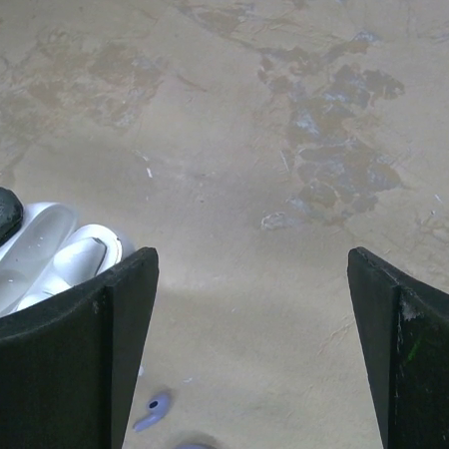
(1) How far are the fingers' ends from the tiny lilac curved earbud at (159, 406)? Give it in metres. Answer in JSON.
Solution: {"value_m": 0.182}
